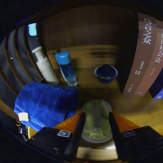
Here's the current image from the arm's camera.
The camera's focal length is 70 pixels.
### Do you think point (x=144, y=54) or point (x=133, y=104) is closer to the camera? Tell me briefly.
Point (x=144, y=54), I think.

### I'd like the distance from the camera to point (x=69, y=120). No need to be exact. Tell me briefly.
I'd estimate 10 cm.

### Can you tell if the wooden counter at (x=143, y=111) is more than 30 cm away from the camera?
no

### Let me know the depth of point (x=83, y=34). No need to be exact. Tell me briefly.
About 22 cm from the camera.

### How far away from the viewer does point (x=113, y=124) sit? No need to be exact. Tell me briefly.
Point (x=113, y=124) sits about 8 cm away.

